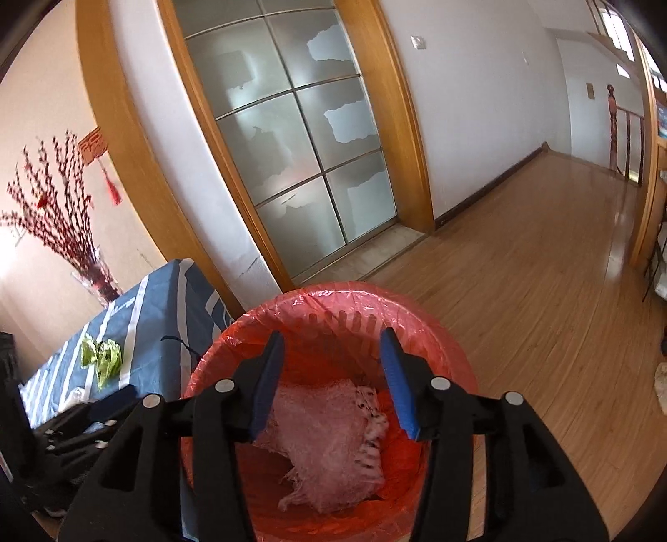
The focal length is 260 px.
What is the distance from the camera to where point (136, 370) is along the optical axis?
0.261m

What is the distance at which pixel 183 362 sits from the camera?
0.298 metres

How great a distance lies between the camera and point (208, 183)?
0.847 meters

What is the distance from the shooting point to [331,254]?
1640mm

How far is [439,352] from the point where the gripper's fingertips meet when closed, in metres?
0.113

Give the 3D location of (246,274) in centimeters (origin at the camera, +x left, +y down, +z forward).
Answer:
(37.6, 1.3, 107.9)

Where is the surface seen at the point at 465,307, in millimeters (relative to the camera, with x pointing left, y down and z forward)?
(-617, 167, 1075)

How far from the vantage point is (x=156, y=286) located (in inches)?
17.80

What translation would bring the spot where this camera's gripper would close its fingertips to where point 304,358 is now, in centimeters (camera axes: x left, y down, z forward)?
(3.9, 8.1, 20.3)

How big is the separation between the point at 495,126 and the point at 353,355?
218.3 cm

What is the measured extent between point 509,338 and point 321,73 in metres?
1.592

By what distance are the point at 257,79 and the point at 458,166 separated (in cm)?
134.7

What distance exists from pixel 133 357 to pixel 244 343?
0.664ft

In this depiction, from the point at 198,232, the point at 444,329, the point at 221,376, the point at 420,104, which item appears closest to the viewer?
the point at 444,329

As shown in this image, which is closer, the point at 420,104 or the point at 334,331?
the point at 334,331

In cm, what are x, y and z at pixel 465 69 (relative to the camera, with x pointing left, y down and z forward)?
(-91.7, -138.8, 118.2)

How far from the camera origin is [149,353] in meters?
0.285

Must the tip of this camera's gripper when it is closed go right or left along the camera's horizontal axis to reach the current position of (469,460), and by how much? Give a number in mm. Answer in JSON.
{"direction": "right", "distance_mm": 30}

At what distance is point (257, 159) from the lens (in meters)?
1.165

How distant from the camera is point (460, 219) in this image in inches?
63.54

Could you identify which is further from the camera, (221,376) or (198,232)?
(198,232)

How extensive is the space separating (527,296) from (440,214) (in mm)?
812

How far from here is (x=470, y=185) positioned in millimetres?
1632

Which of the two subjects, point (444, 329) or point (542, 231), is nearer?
point (444, 329)

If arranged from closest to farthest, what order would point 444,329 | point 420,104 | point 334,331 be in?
point 444,329
point 334,331
point 420,104

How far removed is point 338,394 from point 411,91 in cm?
142.8

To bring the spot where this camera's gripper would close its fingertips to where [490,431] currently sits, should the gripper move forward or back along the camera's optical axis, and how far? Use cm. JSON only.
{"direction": "back", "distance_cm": 7.7}
